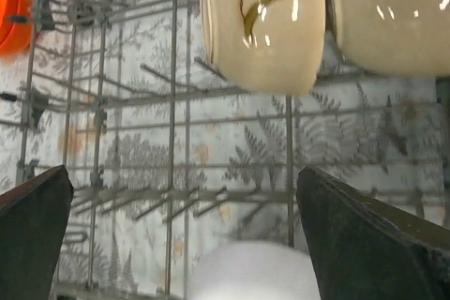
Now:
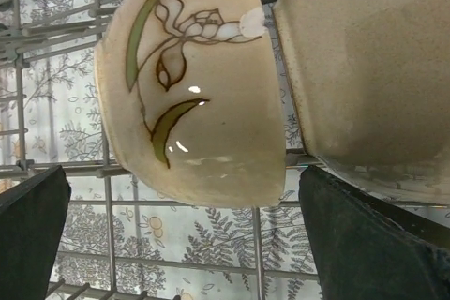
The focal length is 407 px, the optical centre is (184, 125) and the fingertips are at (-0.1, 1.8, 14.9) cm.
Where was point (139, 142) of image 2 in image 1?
[235, 25]
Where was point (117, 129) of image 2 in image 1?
[219, 20]
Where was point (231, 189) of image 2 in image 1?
[289, 63]
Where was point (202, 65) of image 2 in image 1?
out of view
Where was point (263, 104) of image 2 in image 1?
out of view
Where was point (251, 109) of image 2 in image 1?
[308, 2]
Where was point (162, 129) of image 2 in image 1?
[252, 15]
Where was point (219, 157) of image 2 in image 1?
[285, 34]
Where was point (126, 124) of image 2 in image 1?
[227, 15]
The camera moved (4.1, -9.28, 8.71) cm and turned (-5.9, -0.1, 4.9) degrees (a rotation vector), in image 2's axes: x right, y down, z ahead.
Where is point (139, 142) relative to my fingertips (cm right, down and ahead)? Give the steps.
Same point in image 1: (235, 25)
Lens distortion: small
Without the rotation = (235, 25) rotated by (5.9, 0.1, -4.9) degrees = (227, -25)
Shift in y = -25 − 142 = -167 px
Pixels from centre = -25 − 125 = -150 px
Depth = (focal length × move down − pixels from centre × move ahead) ÷ shift = (407 × (-9.28) − (-150) × 8.71) ÷ (-167) = (-3776.96 − (-1306.5)) ÷ (-167) = -2470.46 ÷ (-167) = 14.8 cm
Right of the camera = (x − centre x) × depth ÷ focal length = (139 − 184) × 14.8 ÷ 407 = -1.6 cm
Down from the camera = (y − centre y) × depth ÷ focal length = (142 − 125) × 14.8 ÷ 407 = 0.6 cm
Offset = (right, down, depth) − fingertips = (-1.6, 0.6, 14.8) − (-0.1, 1.8, 14.9) = (-1.5, -1.2, -0.1) cm
Would the fingertips close on that exact spot? maybe
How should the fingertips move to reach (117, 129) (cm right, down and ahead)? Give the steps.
Same point in image 1: (219, 20)
Lens distortion: small
Without the rotation = (219, 20) rotated by (5.9, 0.1, -4.9) degrees = (210, -29)
Shift in y = -29 − 129 = -158 px
Pixels from centre = -29 − 125 = -154 px
Depth = (focal length × move down − pixels from centre × move ahead) ÷ shift = (407 × (-9.28) − (-154) × 8.71) ÷ (-158) = (-3776.96 − (-1341.34)) ÷ (-158) = -2435.62 ÷ (-158) = 15.4 cm
Right of the camera = (x − centre x) × depth ÷ focal length = (117 − 184) × 15.4 ÷ 407 = -2.5 cm
Down from the camera = (y − centre y) × depth ÷ focal length = (129 − 125) × 15.4 ÷ 407 = 0.2 cm
Offset = (right, down, depth) − fingertips = (-2.5, 0.2, 15.4) − (-0.1, 1.8, 14.9) = (-2.4, -1.6, 0.5) cm
Would the fingertips close on that exact spot? no
